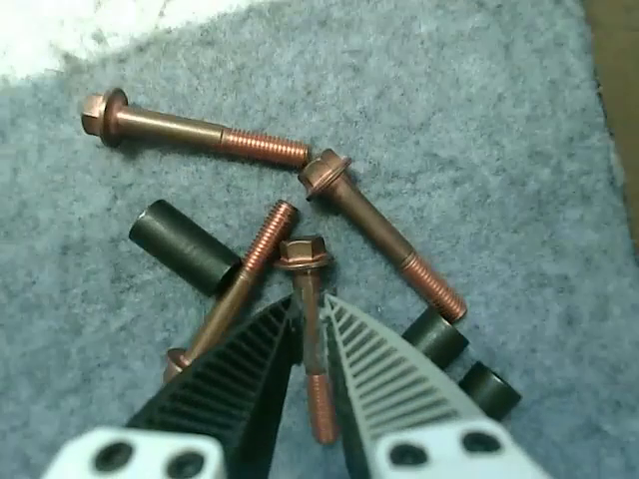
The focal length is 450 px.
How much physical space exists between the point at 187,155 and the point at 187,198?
15 millimetres

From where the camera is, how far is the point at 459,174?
0.526 ft

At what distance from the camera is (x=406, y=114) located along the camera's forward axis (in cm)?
16.0

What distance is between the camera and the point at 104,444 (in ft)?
0.241

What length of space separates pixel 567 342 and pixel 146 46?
0.185 m

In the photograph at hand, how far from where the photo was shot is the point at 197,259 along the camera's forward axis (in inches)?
5.81

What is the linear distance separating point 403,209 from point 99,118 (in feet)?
0.349

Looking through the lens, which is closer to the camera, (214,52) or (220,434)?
(220,434)

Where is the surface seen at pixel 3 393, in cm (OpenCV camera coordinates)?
(-11.6, 5.7, 16.5)

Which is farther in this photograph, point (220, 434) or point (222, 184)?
point (222, 184)

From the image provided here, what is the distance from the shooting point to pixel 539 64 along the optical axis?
0.525ft

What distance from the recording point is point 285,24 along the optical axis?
161 mm

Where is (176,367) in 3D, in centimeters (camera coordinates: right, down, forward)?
(-4.8, 4.3, 15.0)

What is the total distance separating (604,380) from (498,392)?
46mm

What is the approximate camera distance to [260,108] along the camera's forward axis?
16.1cm

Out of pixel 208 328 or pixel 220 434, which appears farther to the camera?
pixel 208 328

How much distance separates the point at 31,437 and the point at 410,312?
147mm

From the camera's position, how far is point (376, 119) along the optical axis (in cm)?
16.1

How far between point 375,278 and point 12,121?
5.62 inches

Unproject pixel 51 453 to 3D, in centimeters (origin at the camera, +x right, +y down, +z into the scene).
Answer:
(-9.9, 7.9, 16.5)

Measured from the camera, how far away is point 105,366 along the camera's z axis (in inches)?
6.45
